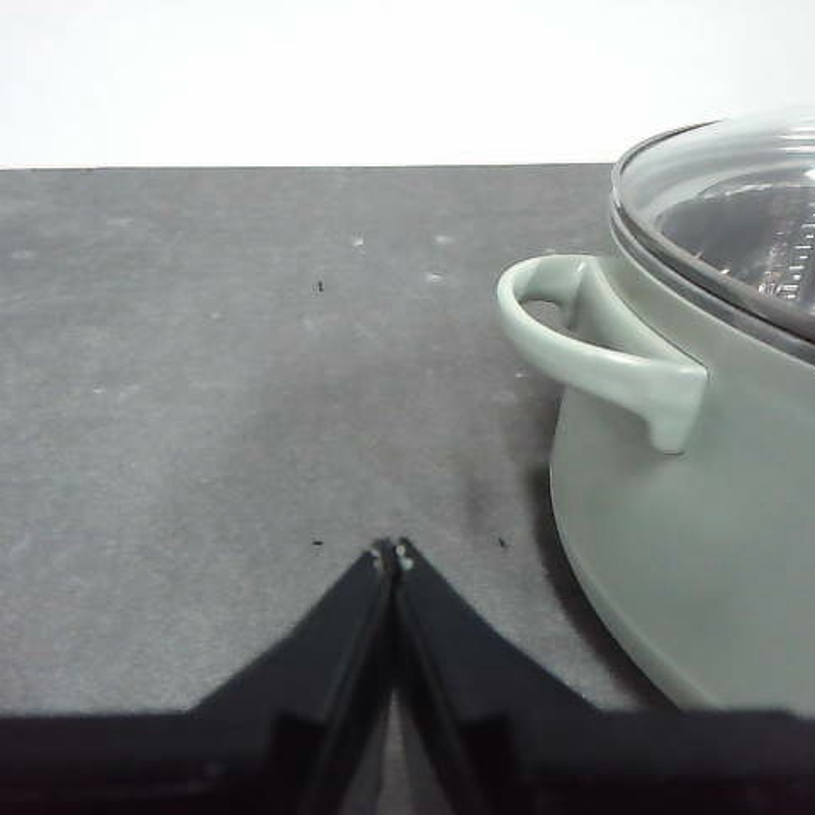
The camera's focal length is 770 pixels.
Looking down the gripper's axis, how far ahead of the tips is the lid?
About 7.8 in along the axis.
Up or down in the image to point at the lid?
The gripper should go up.
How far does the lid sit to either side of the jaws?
6.1 in right.
